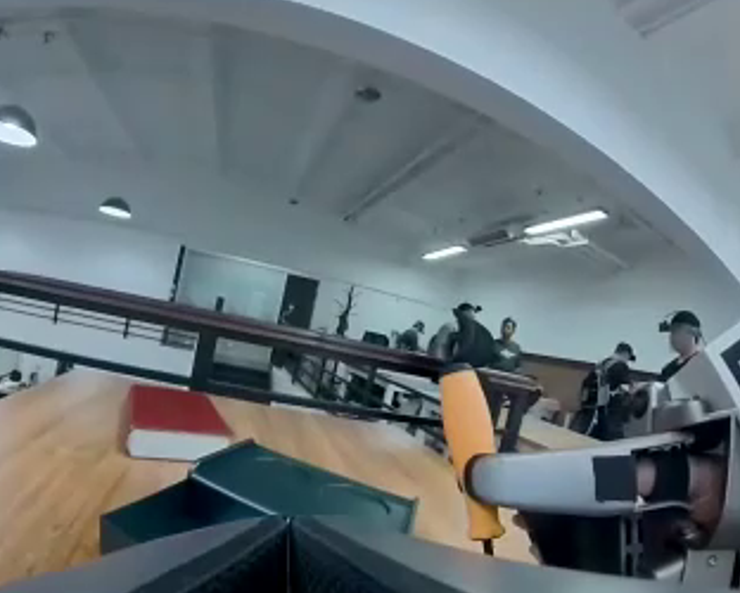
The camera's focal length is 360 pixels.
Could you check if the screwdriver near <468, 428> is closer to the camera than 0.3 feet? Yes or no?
No
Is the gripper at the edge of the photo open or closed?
The dark jaws at the bottom edge appear to be closed, as they meet in the middle.
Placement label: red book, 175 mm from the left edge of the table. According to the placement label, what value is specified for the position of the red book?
175 mm
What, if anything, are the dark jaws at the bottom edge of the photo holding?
The dark jaws do not appear to be holding anything.
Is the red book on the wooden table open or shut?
It is shut.
